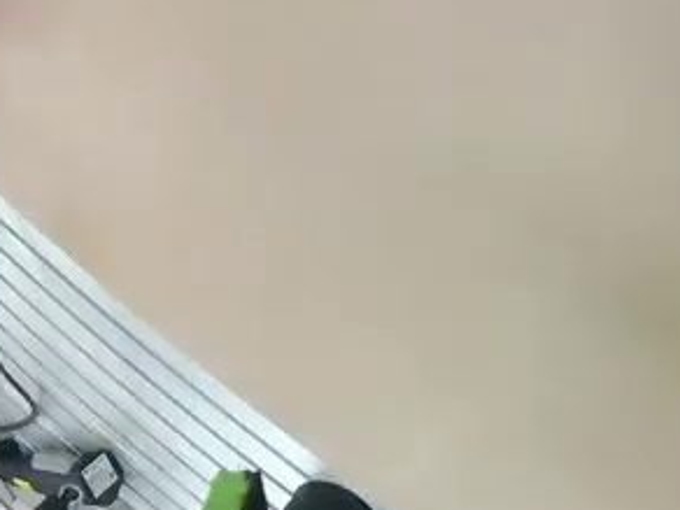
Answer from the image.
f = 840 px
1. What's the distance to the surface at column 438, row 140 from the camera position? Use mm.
Somewhere near 285 mm.
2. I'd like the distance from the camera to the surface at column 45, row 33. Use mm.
Looks like 365 mm.
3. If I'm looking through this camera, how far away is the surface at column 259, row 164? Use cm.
Roughly 32.9 cm from the viewpoint.
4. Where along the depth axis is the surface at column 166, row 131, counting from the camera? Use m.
It's about 0.348 m away.
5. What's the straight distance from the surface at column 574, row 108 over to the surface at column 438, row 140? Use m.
Around 0.050 m, point to point.
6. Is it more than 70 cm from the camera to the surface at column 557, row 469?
No.
